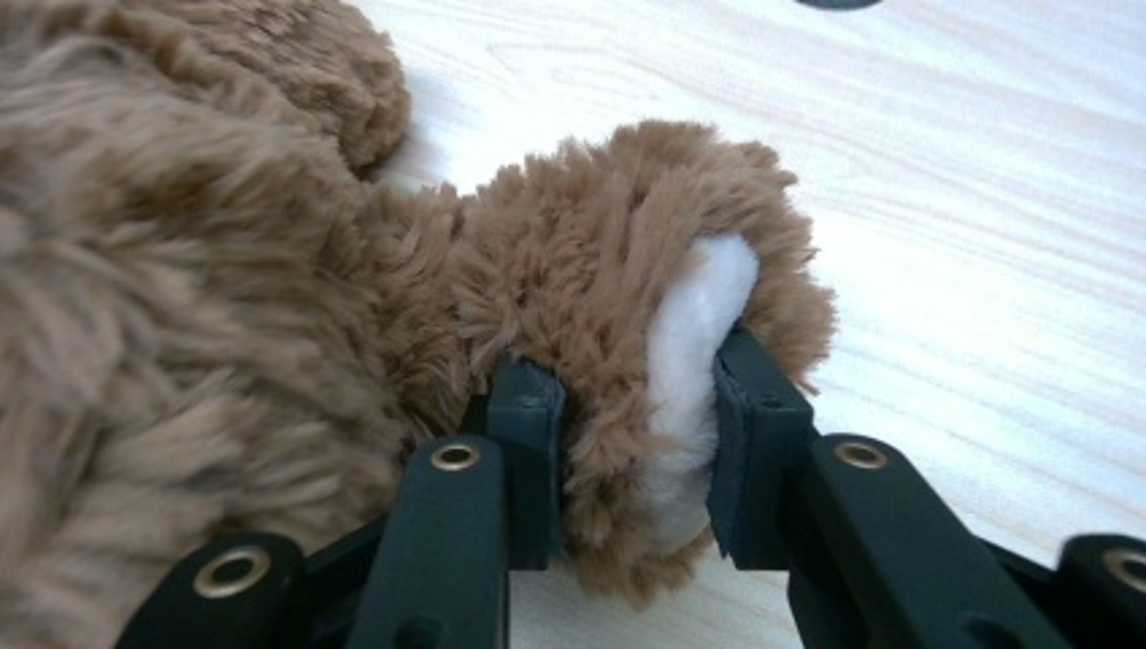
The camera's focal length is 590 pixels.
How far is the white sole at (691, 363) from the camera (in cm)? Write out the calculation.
Actual span ≈ 4.6 cm
Opposite edges: (657, 543), (716, 235)
Span in the image = √((716 − 657)² + (543 − 235)²) = 314 px
Distance = focal length × actual span ÷ span in the image = 590 × 4.6 ÷ 314 = 8.6 cm
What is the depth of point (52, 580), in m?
0.060
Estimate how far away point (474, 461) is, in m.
0.068
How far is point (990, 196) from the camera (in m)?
0.172
